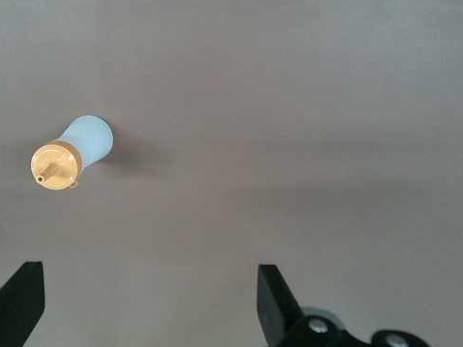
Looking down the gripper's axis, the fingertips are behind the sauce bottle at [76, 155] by twenty-five centimetres.
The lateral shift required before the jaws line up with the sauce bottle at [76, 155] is ten centimetres left.
